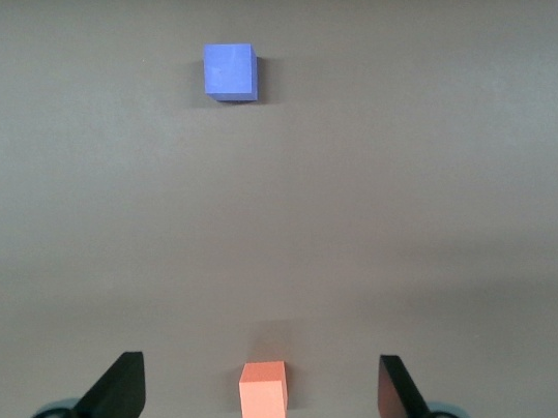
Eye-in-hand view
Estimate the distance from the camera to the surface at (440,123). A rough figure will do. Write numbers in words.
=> Five hundred fifty-seven millimetres.
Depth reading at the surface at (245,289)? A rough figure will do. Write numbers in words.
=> Six hundred one millimetres.
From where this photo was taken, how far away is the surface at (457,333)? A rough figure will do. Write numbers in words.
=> Five hundred ninety millimetres.
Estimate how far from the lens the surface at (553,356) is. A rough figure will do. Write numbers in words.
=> Five hundred eighty-five millimetres.
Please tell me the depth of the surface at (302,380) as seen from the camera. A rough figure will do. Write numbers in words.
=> Six hundred thirteen millimetres.
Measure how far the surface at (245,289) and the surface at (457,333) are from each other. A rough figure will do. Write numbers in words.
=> Three hundred twenty-five millimetres.
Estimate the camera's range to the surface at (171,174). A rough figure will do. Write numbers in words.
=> Five hundred eighty-seven millimetres.
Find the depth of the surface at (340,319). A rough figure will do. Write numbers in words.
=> Five hundred ninety-eight millimetres.
